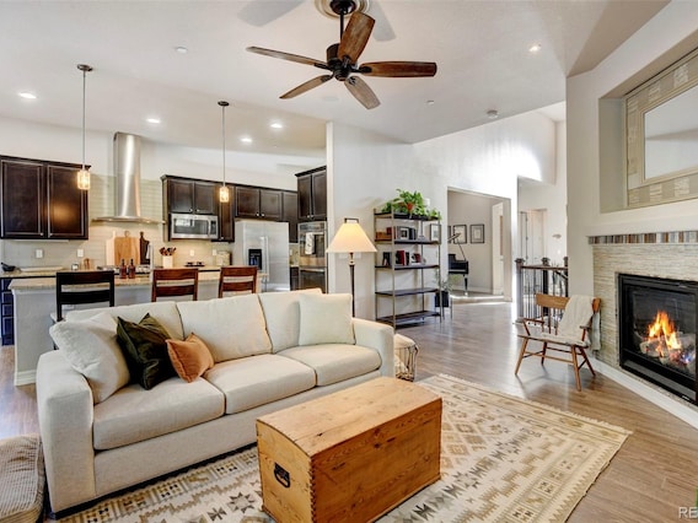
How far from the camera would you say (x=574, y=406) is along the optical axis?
2.91m

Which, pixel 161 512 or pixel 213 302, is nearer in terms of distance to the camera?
pixel 161 512

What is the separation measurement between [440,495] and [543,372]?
236 centimetres

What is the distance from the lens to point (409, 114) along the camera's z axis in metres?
5.29

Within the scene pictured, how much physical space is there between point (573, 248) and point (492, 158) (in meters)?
5.22

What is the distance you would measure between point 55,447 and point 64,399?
21 cm

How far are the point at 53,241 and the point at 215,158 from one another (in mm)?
2903

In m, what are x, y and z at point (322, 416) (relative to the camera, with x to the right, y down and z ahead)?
(-0.12, 0.74, 1.82)

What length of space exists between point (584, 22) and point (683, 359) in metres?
2.79

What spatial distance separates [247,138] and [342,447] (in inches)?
230

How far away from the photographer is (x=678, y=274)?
278 centimetres

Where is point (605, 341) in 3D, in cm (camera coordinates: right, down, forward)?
(256, 80, 369)

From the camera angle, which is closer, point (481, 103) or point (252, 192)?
point (481, 103)

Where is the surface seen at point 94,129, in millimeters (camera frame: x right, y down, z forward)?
(-3878, -2017, 5990)

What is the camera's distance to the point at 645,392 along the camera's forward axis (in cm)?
309

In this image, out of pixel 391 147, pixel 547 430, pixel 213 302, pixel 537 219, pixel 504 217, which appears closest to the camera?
pixel 547 430

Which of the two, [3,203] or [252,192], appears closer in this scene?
[3,203]

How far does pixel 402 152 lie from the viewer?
6598 millimetres

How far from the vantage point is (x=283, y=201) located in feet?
26.4

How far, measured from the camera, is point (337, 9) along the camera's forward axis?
288cm

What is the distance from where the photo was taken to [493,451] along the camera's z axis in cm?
230

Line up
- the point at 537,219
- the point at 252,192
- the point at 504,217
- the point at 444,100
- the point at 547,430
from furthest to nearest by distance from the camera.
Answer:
1. the point at 537,219
2. the point at 504,217
3. the point at 252,192
4. the point at 444,100
5. the point at 547,430

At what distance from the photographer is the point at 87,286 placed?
381cm
